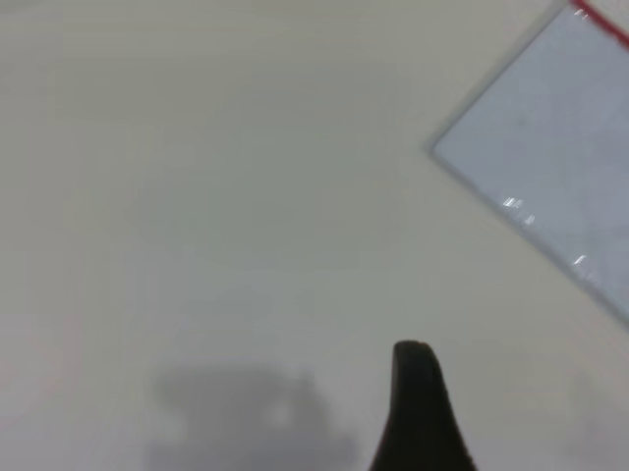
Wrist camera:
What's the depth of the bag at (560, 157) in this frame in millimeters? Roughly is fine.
About 569 millimetres.

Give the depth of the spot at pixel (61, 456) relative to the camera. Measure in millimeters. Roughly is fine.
472 millimetres from the camera.

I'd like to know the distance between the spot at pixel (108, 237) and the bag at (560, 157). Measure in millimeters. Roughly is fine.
I'd say 416 millimetres.

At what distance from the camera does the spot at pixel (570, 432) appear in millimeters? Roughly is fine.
About 512 millimetres.

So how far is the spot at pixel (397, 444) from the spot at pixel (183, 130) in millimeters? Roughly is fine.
Around 497 millimetres, point to point.

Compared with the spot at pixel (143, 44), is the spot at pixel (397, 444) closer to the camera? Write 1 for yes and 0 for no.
1

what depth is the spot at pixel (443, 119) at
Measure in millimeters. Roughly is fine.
Somewhere near 571 millimetres.

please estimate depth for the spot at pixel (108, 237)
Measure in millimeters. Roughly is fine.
Approximately 518 millimetres.

